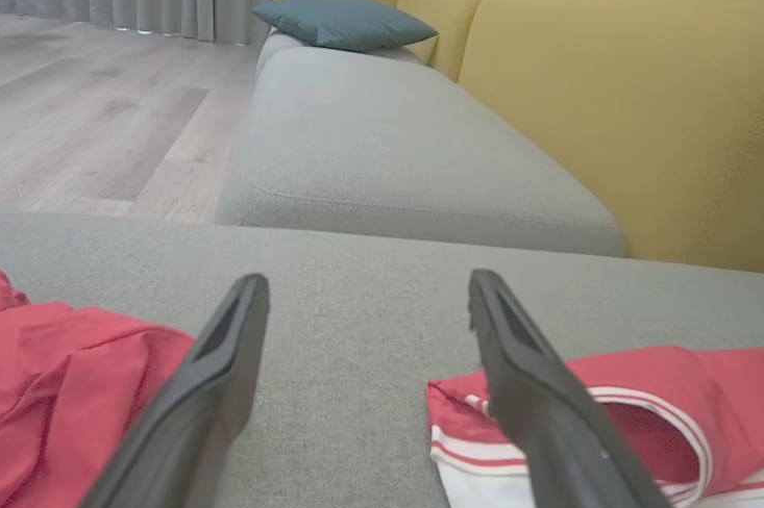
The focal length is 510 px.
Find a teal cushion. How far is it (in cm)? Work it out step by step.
Pixel: (344, 22)
Endpoints: (270, 23), (426, 23)
Apparent size = 426 - 270 = 156 px
Actual size ≈ 53.6 cm
Distance from the camera = focal length · actual size / apparent size = 510 · 53.6 / 156 = 175.2 cm
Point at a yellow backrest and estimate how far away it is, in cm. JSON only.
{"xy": [733, 98], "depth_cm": 61.2}
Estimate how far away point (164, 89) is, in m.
2.177
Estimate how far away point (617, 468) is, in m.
0.062
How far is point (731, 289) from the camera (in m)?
0.478
